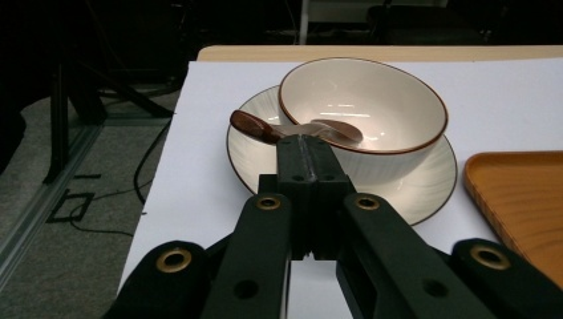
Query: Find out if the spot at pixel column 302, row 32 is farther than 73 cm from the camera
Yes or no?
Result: yes
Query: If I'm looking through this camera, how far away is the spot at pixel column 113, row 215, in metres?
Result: 0.984 m
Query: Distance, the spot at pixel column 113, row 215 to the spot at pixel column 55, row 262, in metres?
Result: 0.199 m
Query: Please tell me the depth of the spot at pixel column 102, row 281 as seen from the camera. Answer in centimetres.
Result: 82.5 cm
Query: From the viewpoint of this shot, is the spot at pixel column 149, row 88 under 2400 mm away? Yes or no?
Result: yes
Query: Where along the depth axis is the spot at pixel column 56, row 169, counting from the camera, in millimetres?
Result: 1089 mm
